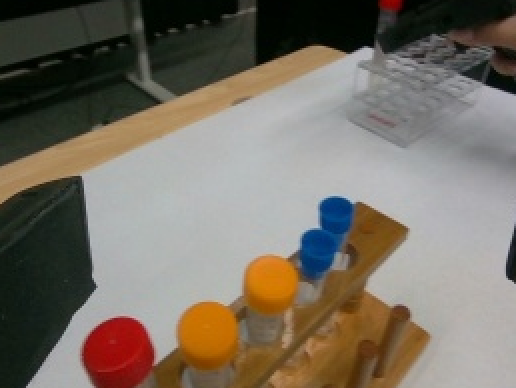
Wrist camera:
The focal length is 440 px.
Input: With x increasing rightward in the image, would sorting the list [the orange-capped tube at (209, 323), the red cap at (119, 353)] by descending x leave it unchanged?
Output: Yes.
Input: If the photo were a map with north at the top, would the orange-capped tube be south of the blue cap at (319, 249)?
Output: Yes.
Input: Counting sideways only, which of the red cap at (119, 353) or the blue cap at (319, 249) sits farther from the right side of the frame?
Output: The red cap.
